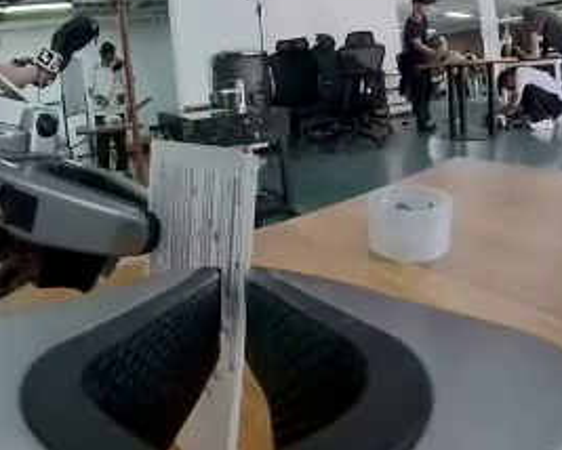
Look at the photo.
Please determine whether the card is closer to the camera than point x=297, y=3. (Use 'n/a' if it's out of view.) yes
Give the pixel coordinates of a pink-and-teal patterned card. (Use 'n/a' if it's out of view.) n/a
Say how far point x=142, y=24 is from point x=137, y=28. Answer in a sentence. It's about 0.08m.
dist point x=150, y=247 to point x=53, y=226? Tell me briefly. Estimated: 0.05m.
